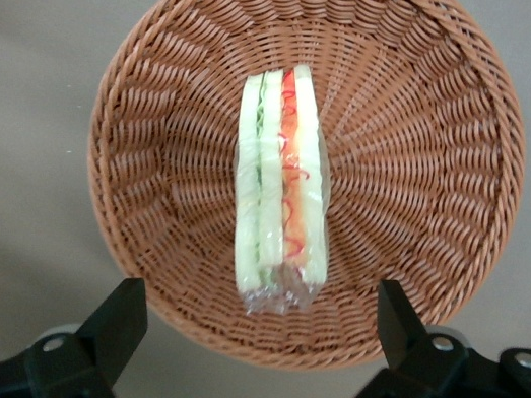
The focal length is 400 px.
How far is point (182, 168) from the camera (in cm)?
30.7
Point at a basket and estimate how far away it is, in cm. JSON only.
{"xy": [428, 163], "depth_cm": 30.0}
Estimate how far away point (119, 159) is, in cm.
27.5
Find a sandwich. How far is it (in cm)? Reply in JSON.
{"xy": [279, 185], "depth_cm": 21.7}
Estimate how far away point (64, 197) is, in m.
0.326
